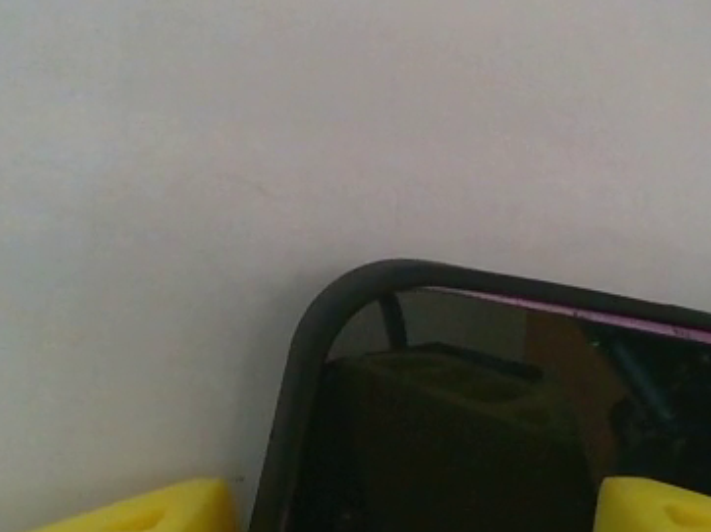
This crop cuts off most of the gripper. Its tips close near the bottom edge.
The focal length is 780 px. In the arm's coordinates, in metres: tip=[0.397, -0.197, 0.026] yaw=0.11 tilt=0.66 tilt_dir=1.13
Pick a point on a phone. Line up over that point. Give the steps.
Phone: pixel (460, 407)
Spot straight below the gripper: (414, 517)
Error right in the image ≈ 0.005 m
Error up in the image ≈ 0.012 m
Image right, in the arm's axes = (cos(yaw), sin(yaw)) = (cos(0.11), sin(0.11)) = (0.994, 0.110)
Image up, in the arm's axes = (-sin(yaw), cos(yaw)) = (-0.110, 0.994)
Move = error right * image right + error up * image up = 0.005 * (0.994, 0.110) + 0.012 * (-0.110, 0.994) = (0.004, 0.012) m
Goal = tip + move = (0.397, -0.197) + (0.004, 0.012) = (0.401, -0.185) m
Distance to move = sqrt(0.004^2 + 0.012^2) = 0.013 m
Lined up to begin with (within 0.02 m)? 0.013 < 0.02, so yes
